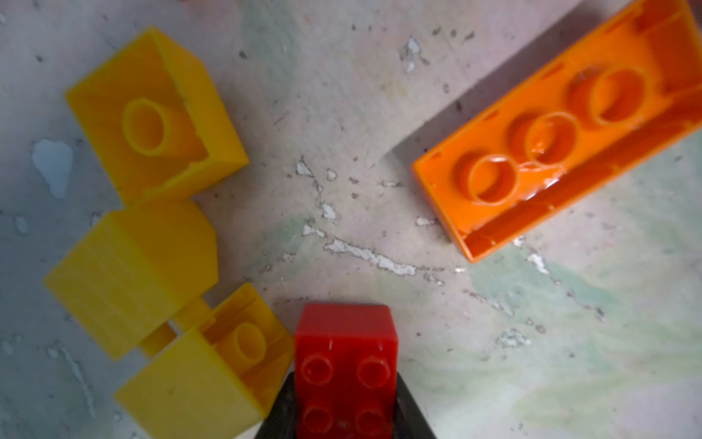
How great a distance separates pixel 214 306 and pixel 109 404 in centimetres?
7.9

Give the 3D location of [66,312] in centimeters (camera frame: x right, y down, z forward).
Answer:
(-11.9, 3.1, 10.5)

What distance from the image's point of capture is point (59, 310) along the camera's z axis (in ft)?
0.346

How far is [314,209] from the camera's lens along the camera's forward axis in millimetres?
84

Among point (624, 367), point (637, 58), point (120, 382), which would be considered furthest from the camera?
point (120, 382)

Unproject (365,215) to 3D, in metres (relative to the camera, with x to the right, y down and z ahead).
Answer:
(0.008, -0.006, 0.083)

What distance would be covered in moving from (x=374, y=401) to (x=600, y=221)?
0.087 meters

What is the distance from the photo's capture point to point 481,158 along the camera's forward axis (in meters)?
0.068

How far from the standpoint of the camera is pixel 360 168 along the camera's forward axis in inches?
3.15

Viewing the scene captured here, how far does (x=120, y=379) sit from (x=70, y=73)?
115 millimetres

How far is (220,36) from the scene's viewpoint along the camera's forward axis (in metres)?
0.076

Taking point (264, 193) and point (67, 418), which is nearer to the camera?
point (264, 193)

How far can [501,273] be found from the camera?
0.083m

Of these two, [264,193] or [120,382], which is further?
[120,382]

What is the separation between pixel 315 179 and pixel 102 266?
60 mm

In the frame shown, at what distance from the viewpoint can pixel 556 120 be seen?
64mm

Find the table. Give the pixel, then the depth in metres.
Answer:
[342,114], 0.077 metres

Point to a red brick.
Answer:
(343, 341)

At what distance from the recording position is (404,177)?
0.079m
